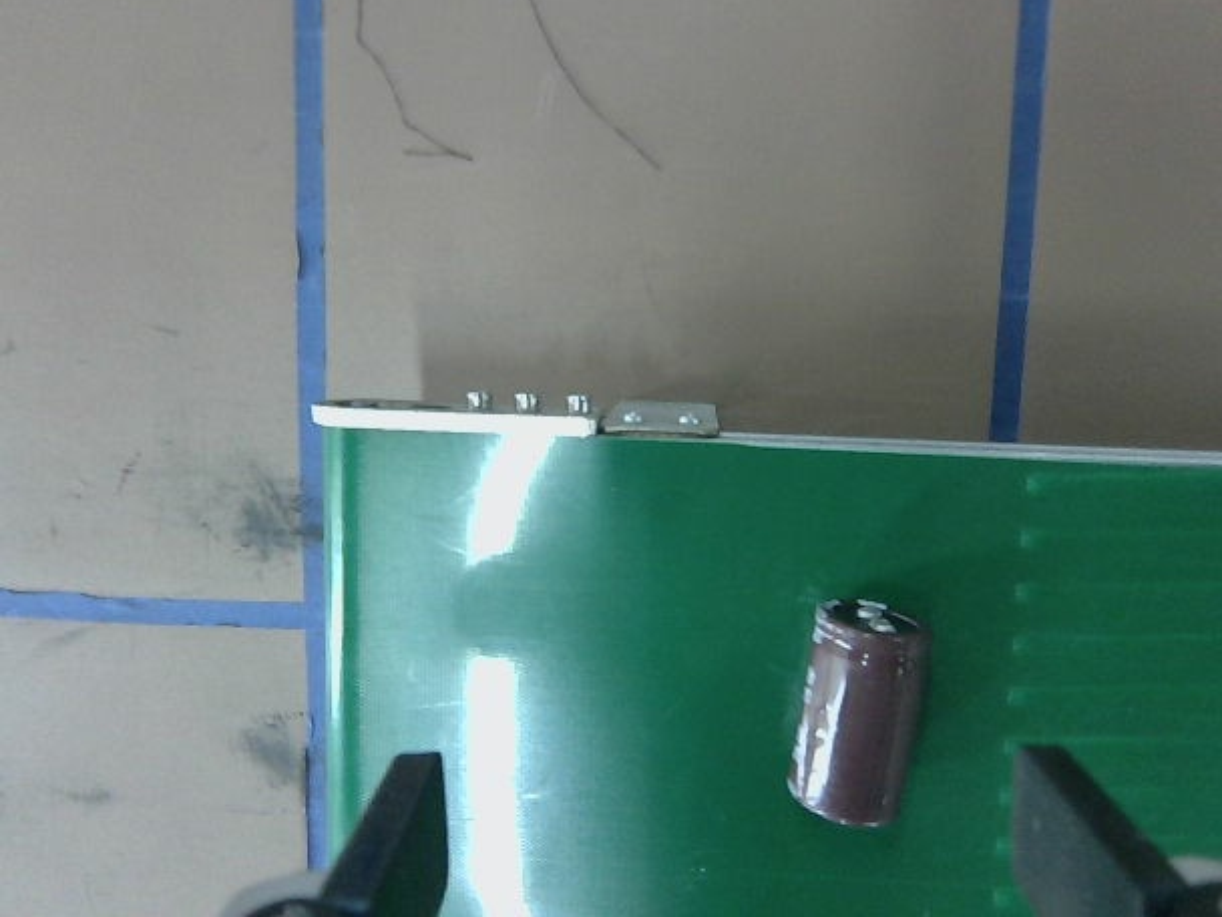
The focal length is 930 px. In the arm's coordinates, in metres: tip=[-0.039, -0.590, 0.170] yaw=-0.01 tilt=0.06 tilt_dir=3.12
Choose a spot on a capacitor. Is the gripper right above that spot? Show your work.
Capacitor: at (869, 666)
Spot straight below the gripper: (715, 601)
Error right in the image: about 0.041 m
Error up in the image: about -0.014 m
Image right, in the arm's axes = (cos(yaw), sin(yaw)) = (cos(-0.01), sin(-0.01)) = (1.000, -0.010)
Image up, in the arm's axes = (-sin(yaw), cos(yaw)) = (0.010, 1.000)
Move = error right * image right + error up * image up = 0.041 * (1.000, -0.010) + (-0.014) * (0.010, 1.000) = (0.041, -0.014) m
Goal = tip + move = (-0.039, -0.590) + (0.041, -0.014) = (0.002, -0.604) m
Length of the move = sqrt(0.041^2 + (-0.014)^2) = 0.043 m
Lined up (within 0.02 m)? 0.043 >= 0.02, so no
